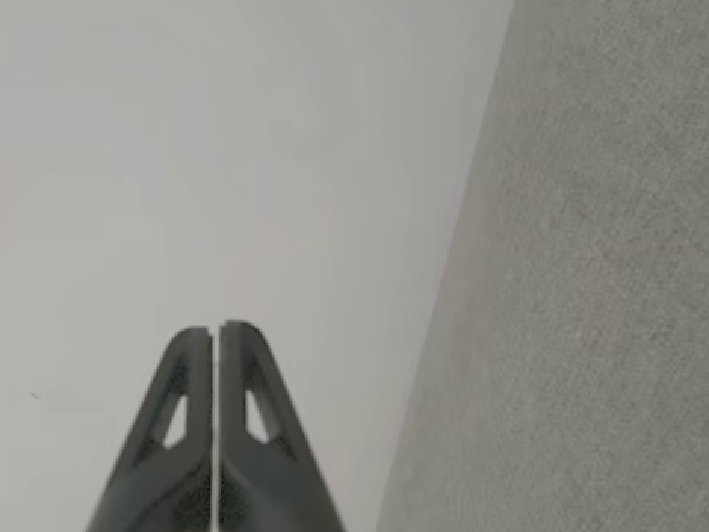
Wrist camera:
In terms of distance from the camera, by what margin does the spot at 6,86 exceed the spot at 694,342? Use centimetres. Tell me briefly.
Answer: Just about 24.4 centimetres.
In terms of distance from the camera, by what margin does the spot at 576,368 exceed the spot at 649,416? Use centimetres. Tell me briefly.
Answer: Just about 4.4 centimetres.
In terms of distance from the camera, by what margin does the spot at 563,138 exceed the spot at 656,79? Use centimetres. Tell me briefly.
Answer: Just about 5.8 centimetres.
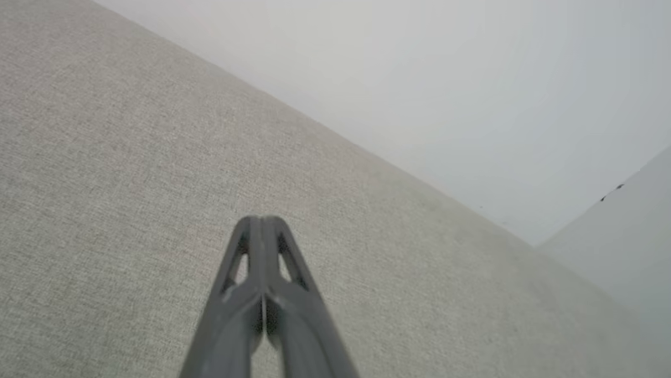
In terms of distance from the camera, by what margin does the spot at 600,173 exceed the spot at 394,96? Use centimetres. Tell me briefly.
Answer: Just about 13.7 centimetres.
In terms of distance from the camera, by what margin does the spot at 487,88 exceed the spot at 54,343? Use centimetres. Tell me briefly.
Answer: Just about 54.3 centimetres.
